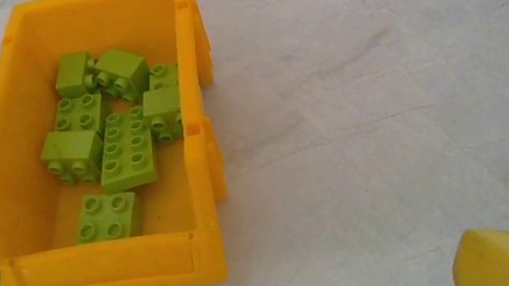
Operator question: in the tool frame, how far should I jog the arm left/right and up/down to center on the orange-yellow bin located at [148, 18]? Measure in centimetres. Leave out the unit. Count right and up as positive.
(-4.9, -2.4)
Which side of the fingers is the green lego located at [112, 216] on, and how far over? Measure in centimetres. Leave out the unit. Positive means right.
-6.2
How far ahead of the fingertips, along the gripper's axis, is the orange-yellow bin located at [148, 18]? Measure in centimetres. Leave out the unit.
22.6
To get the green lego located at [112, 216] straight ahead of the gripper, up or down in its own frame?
down
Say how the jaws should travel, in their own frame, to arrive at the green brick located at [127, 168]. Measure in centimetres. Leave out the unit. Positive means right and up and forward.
(-5.4, -9.0, 14.9)
